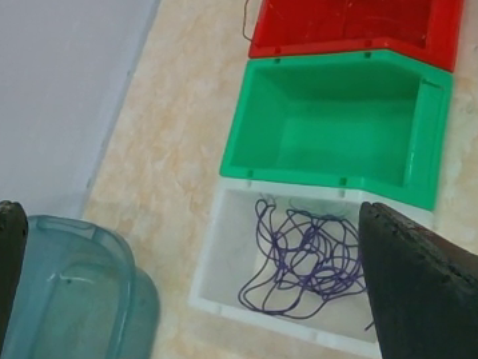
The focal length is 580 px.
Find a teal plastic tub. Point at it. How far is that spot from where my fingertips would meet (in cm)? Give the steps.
Where the fingertips would meet: pixel (189, 219), depth ≈ 14.9 cm
Teal plastic tub: pixel (339, 124), depth ≈ 56.6 cm
Forward = object depth - fingertip depth = 56.6 - 14.9 = 41.7 cm
Right of the fingertips ≈ 14.7 cm
Down from the fingertips ≈ -3.8 cm
Straight-line distance = √(forward² + right² + down²) = √(41.7² + 14.7² + (-3.8)²) = 44.4 cm
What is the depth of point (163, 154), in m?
0.703
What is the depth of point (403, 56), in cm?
47.8
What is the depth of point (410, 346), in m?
0.112
